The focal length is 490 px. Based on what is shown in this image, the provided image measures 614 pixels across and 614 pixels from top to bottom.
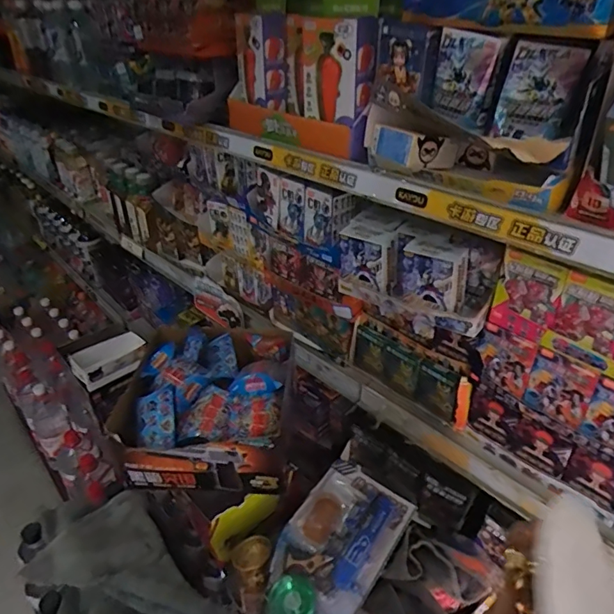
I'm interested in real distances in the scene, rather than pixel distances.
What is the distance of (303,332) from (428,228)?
1.274 feet

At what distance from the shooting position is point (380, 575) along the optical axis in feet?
2.040

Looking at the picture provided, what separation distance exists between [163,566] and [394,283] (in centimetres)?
54.1

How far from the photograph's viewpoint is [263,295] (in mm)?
1017

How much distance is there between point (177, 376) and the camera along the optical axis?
2.393 ft

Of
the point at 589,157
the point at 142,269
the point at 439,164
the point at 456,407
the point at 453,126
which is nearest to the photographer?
the point at 589,157

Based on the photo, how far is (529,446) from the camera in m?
0.669

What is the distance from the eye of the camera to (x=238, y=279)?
1080 mm

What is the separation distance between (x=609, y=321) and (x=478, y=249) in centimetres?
17.9

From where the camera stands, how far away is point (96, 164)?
149.8 centimetres

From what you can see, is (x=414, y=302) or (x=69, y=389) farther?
(x=69, y=389)

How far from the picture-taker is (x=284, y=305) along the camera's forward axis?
0.972 meters

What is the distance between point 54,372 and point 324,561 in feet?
4.015

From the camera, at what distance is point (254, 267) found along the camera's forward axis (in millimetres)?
1000

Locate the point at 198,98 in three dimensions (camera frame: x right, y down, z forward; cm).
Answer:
(-18.5, -35.5, 83.1)

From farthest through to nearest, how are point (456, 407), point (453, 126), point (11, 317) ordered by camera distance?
point (11, 317) → point (456, 407) → point (453, 126)

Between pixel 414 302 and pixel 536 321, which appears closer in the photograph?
pixel 536 321

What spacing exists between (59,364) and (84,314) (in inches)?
11.42

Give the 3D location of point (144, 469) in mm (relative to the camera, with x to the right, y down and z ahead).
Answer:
(-224, 224, 673)

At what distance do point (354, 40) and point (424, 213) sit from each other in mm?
233

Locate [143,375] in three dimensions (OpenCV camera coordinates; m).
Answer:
(-0.252, 0.106, 0.750)

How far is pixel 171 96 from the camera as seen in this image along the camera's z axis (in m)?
0.879

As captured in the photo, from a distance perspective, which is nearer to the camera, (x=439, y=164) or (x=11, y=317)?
(x=439, y=164)
